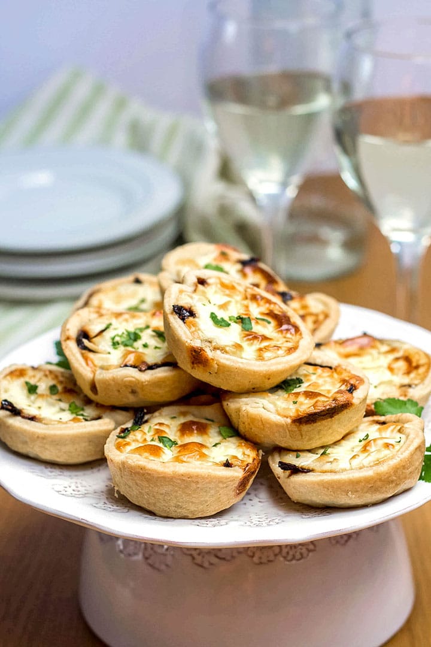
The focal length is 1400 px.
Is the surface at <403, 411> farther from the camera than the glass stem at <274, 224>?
no

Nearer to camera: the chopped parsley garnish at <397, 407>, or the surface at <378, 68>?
the chopped parsley garnish at <397, 407>

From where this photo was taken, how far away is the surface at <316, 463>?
approx. 60.1 cm

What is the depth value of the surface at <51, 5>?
approx. 139.5 cm

